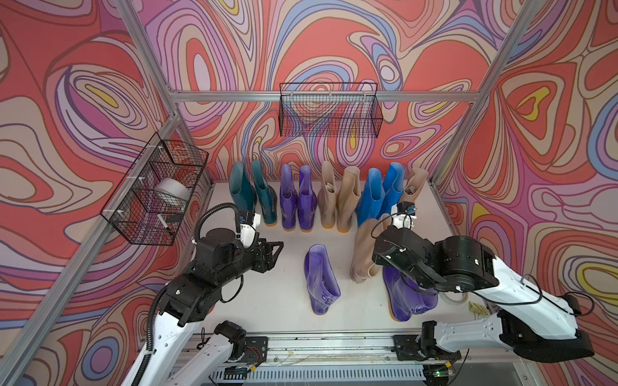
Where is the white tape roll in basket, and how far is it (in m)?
(171, 186), 0.749 m
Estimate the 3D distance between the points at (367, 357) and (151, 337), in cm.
61.8
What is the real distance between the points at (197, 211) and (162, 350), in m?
0.843
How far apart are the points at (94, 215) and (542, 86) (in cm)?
127.9
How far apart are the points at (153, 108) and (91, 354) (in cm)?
76.2
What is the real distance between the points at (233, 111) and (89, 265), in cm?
70.2
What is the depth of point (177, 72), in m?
0.852
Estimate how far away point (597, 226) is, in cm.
55.2
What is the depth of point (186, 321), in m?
0.406
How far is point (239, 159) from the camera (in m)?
1.161
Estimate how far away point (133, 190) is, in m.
0.679
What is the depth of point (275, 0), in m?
0.718
